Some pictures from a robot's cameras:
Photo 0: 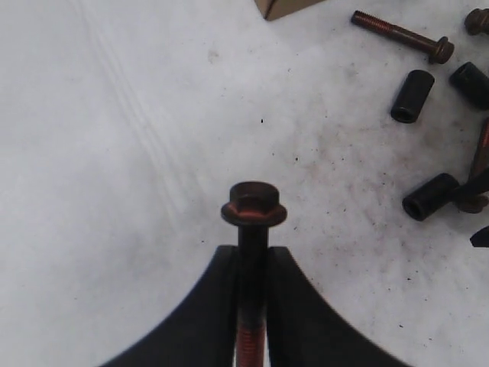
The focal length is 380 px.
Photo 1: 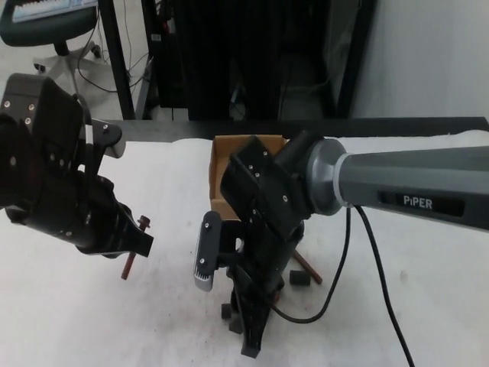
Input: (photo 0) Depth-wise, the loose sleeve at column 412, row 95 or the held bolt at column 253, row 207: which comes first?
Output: The held bolt
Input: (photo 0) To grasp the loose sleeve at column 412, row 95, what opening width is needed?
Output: Around 1.8 centimeters
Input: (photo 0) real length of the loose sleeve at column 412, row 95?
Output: Around 3.7 centimeters
